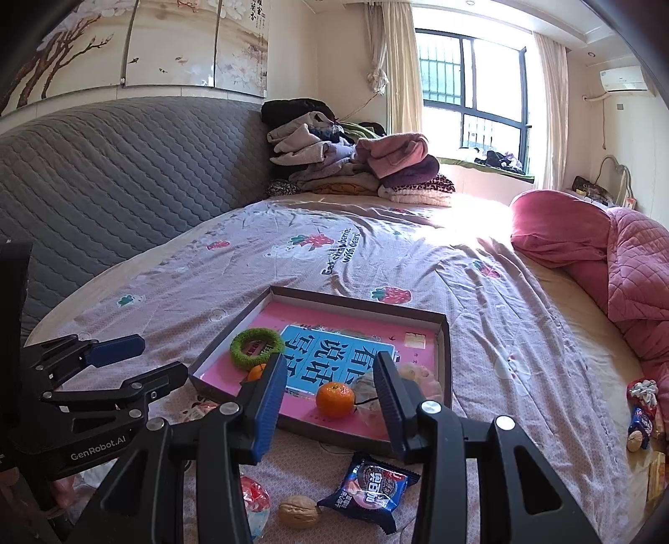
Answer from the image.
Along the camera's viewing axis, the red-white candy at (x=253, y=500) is 14 cm out.
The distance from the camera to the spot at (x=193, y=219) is 88 cm.
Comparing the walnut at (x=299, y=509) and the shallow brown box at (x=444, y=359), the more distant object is the shallow brown box.
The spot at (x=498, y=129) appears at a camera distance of 231 cm.
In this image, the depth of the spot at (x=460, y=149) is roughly 240 cm.
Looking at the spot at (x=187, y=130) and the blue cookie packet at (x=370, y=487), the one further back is the spot at (x=187, y=130).
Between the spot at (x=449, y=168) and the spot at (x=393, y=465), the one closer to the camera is the spot at (x=393, y=465).
